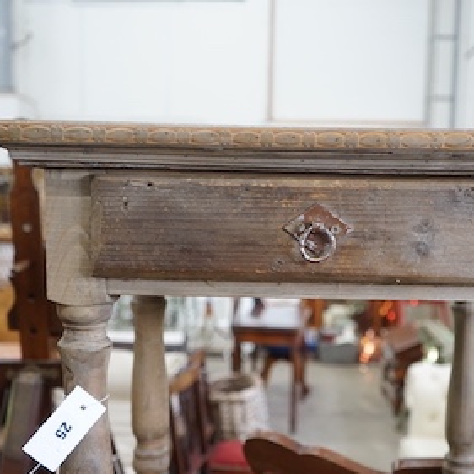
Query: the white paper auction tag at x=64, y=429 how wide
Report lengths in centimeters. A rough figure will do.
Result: About 3 cm, judging by the image.
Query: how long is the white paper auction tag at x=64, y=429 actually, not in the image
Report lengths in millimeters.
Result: It measures roughly 71 mm.
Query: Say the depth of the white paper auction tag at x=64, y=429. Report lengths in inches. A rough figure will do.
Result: 38 in, roughly.
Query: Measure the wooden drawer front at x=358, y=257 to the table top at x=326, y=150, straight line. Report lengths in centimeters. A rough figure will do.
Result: Roughly 9 cm in a straight line.
